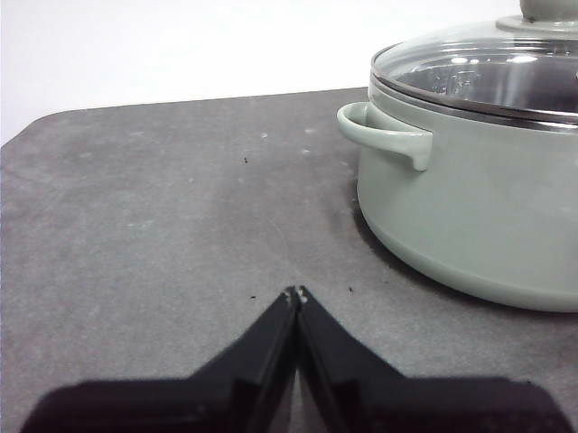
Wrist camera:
dark grey tabletop pixel:
(153, 208)
distance camera to the spot at (147, 136):
0.606 m.
the spot at (127, 208) or the spot at (192, 52) farther away:
The spot at (192, 52).
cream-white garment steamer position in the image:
No cream-white garment steamer visible.
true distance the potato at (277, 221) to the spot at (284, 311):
No potato in view.
